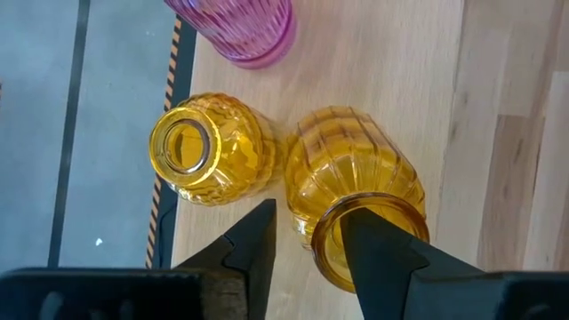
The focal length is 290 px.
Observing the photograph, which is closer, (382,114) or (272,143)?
(272,143)

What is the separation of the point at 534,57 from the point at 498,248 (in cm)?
20.8

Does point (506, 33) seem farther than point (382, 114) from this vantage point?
Yes

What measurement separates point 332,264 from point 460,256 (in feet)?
0.94

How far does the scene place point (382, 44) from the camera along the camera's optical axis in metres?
0.20

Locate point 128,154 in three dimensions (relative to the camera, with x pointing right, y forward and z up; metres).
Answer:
(-0.780, 1.415, 0.041)

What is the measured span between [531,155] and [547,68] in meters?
0.09

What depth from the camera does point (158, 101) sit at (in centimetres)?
137.5

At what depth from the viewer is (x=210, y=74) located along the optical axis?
0.23 meters

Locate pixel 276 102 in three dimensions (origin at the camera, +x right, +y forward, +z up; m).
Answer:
(-0.007, 0.218, 0.045)

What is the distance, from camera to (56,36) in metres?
1.54

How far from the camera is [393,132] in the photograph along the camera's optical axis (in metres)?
0.20

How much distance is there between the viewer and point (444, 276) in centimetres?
5.5

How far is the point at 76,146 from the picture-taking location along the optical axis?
149.7 cm

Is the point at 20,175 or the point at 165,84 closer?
the point at 165,84

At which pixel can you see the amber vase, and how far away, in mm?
(354,204), 98 mm

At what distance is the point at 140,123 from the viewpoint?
4.593 ft

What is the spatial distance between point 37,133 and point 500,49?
203.0 cm
